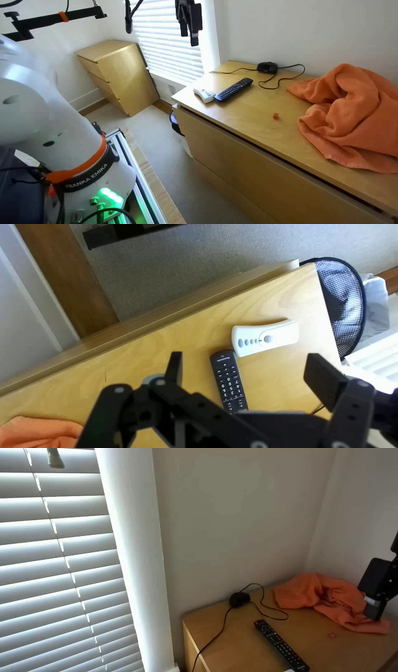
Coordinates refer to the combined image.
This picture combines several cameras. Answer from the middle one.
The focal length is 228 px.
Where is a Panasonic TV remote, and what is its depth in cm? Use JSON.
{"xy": [230, 380], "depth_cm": 46.1}
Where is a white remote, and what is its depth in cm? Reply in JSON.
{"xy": [265, 338], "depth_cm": 44.9}
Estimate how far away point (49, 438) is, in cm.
46.1
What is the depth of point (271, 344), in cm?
45.0
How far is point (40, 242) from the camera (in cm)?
109.1
